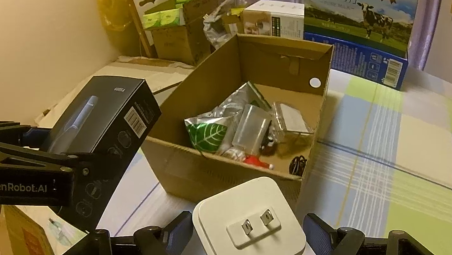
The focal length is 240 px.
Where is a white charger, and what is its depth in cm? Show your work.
Position in the image: (250, 232)
Edge pixels: (205, 252), (292, 210)
Size in pixels = √((292 - 205)² + (252 - 210)²) = 97 px
True size ≈ 5.3 cm
Distance = focal length × true size / size in pixels = 240 × 5.3 / 97 = 13.1 cm
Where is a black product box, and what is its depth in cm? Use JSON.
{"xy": [112, 115], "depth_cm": 15.7}
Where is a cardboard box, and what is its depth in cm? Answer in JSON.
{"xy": [386, 69], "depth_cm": 49.2}
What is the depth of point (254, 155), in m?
0.393
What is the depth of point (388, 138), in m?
0.414
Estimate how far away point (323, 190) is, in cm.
35.7
